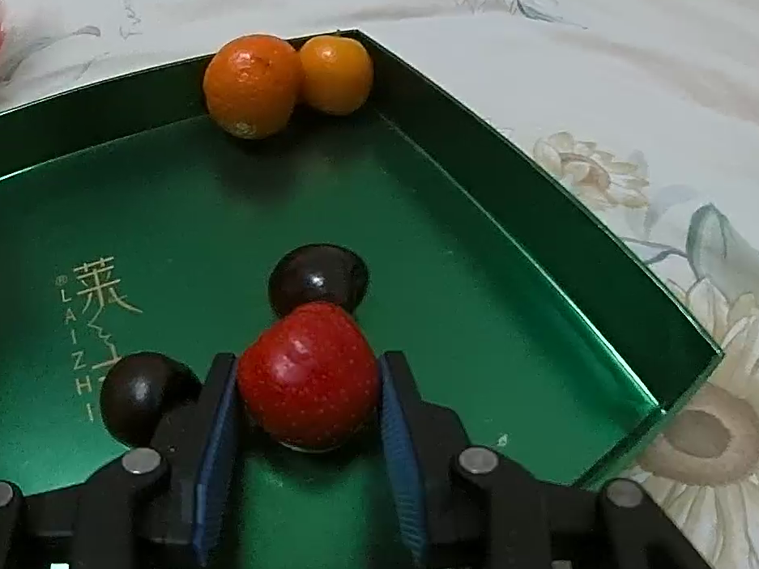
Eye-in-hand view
Nearer to camera: the green tray, or the red strawberry located at <306, 379>? Use a full sentence.
=> Between the green tray and the red strawberry located at <306, 379>, the lens is nearest to the red strawberry.
Estimate the true distance between the green tray located at <104, 207> and the red strawberry located at <306, 379>. No need to be exact. Use a full sentence.
=> The distance from the green tray located at <104, 207> to the red strawberry located at <306, 379> is 5 inches.
Grasp planning: width of the red strawberry located at <306, 379>? No need to be exact. Use a full sentence.
=> The red strawberry located at <306, 379> has a width of 1 inch.
